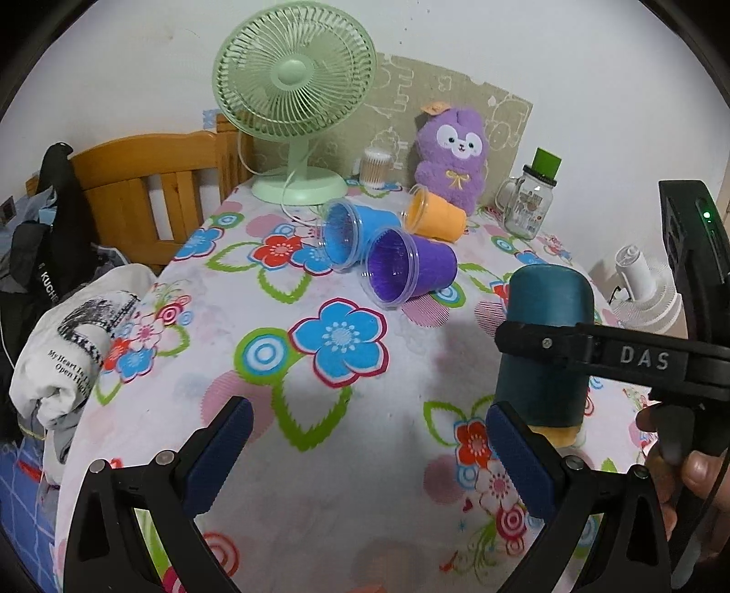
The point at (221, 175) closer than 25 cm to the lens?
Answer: no
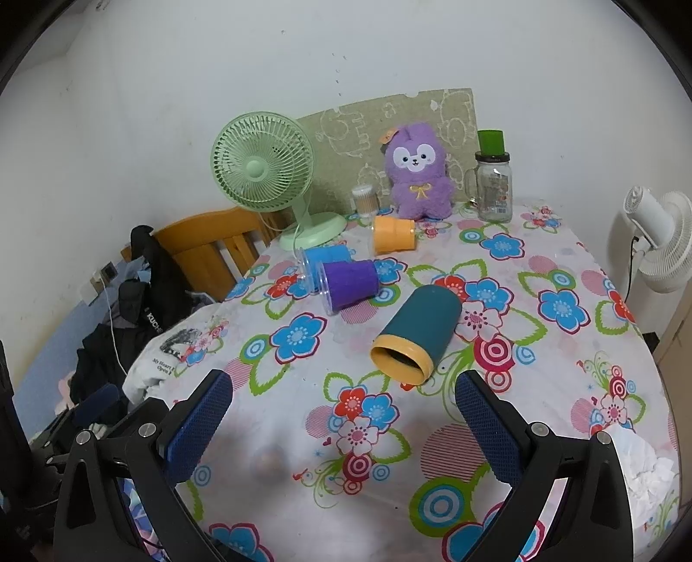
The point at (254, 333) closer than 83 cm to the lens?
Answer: yes
